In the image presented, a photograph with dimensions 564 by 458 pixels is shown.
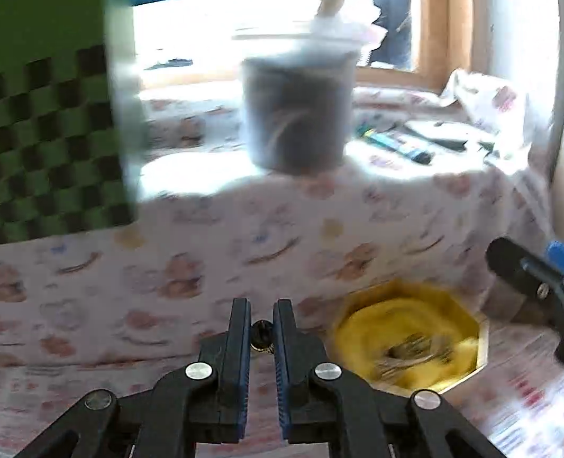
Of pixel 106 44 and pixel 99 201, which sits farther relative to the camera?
pixel 99 201

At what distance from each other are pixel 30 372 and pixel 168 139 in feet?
0.810

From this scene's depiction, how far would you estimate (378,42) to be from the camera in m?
0.394

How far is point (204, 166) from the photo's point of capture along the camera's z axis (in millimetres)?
218

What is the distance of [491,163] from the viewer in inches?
9.85

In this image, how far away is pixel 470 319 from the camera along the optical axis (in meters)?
0.230

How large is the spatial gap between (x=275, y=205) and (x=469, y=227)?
197 mm

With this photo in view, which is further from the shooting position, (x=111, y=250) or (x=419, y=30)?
(x=419, y=30)

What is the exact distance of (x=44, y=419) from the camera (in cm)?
16.8

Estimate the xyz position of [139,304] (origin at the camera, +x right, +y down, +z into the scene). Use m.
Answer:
(-0.100, 0.055, 0.212)

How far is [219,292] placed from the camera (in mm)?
226

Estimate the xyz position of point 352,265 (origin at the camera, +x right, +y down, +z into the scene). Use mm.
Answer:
(55, 29, 252)

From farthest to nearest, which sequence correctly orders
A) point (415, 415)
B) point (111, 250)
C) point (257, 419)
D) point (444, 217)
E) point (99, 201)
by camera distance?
point (444, 217), point (257, 419), point (111, 250), point (99, 201), point (415, 415)

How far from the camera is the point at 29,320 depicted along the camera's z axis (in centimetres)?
18.7

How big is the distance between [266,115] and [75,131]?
120mm

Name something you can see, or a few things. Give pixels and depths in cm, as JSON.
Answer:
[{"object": "green checkered box", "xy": [4, 146], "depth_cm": 11.1}, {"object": "dark cup", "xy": [296, 109], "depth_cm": 19.7}]

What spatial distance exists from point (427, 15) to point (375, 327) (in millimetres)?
377

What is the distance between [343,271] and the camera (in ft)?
0.829
